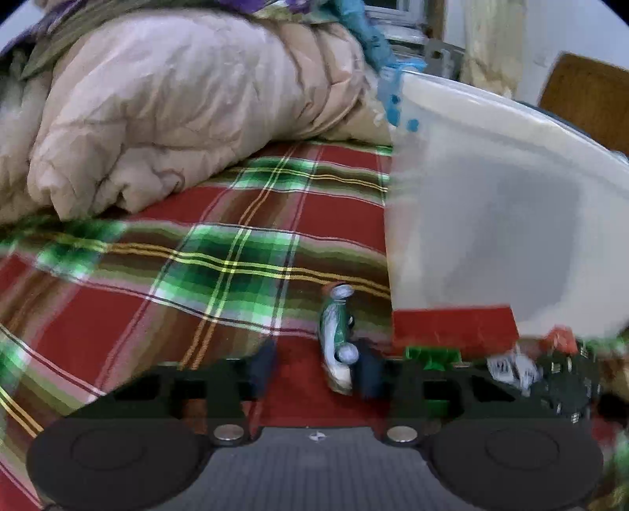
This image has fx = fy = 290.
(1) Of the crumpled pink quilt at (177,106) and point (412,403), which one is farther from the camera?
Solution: The crumpled pink quilt at (177,106).
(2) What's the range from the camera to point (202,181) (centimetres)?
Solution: Roughly 30.7 centimetres.
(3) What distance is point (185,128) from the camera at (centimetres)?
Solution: Roughly 25.9 centimetres.
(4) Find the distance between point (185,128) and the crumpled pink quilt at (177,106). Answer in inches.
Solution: Roughly 1.2 inches.
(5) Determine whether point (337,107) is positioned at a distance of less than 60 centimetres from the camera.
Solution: Yes.
